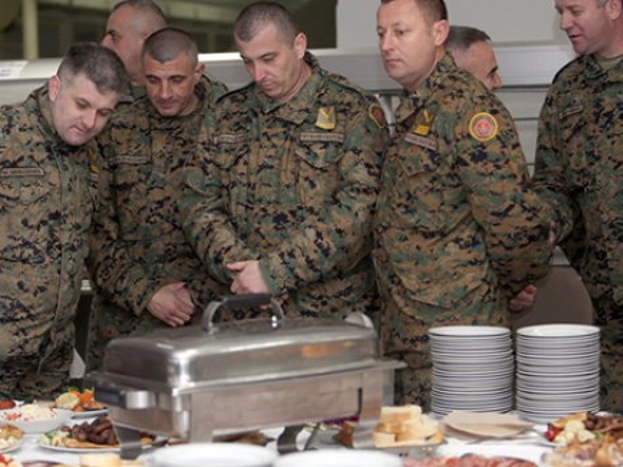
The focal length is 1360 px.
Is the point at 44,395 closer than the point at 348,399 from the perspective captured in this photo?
No

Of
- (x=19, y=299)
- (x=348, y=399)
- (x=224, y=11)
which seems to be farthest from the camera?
(x=224, y=11)

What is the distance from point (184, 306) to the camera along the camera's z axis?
4409 millimetres

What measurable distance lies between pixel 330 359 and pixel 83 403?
903 mm

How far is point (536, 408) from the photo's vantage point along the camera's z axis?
292cm

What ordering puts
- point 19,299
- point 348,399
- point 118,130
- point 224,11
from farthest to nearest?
point 224,11 → point 118,130 → point 19,299 → point 348,399

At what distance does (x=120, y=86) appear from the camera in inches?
149

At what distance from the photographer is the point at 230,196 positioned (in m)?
4.16

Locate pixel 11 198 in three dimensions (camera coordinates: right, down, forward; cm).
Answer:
(-86, -10, 388)

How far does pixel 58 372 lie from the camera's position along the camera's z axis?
415cm

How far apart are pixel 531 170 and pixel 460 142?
197cm

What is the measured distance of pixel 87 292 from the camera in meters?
5.44

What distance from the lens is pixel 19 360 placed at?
398 centimetres

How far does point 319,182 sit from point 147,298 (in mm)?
782

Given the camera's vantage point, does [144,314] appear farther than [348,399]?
Yes

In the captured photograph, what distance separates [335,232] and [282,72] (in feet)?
1.70

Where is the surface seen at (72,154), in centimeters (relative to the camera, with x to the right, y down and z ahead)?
(-71, -24, 403)

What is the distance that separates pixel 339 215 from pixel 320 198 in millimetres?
147

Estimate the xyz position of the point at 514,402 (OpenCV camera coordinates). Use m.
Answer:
(0.51, 0.42, 3.40)

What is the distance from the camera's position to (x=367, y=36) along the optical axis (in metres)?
5.85

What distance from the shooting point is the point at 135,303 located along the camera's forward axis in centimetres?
445

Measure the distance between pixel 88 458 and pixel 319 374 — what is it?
43cm

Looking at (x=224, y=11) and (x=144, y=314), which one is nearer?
(x=144, y=314)
